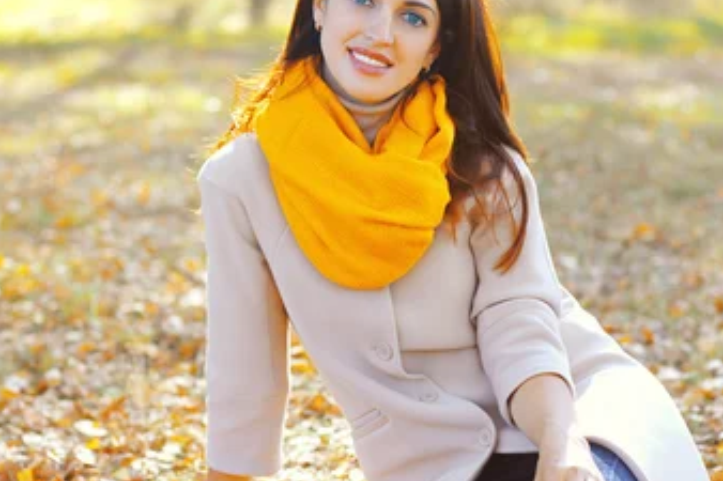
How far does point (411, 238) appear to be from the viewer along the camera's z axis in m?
2.85

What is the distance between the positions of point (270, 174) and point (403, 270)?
41cm

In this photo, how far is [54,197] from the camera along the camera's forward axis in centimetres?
807

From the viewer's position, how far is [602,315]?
5.78 metres

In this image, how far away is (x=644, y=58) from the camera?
12.5 meters

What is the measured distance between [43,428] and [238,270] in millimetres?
1903

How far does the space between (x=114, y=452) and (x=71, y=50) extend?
11226 mm

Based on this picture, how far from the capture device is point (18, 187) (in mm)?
8432

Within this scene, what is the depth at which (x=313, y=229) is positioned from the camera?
2.91 metres

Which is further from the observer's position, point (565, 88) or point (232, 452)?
point (565, 88)

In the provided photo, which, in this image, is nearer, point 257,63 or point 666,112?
point 666,112

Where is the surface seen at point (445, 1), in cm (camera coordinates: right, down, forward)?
(20, -57, 294)

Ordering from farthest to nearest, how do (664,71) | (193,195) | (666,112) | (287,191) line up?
(664,71) → (666,112) → (193,195) → (287,191)

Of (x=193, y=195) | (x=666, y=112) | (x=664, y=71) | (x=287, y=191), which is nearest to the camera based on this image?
(x=287, y=191)

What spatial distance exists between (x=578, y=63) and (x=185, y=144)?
4634 millimetres

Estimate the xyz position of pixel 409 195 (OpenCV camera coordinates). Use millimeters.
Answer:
(110, -103, 2843)

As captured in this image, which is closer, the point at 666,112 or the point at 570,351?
the point at 570,351

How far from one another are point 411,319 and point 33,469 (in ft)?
5.88

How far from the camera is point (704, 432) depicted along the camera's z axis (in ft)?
14.2

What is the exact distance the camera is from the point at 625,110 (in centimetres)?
999

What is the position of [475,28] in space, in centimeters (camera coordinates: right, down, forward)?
(28, -51, 298)

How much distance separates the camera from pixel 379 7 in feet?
9.51

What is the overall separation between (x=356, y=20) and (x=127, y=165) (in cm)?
624
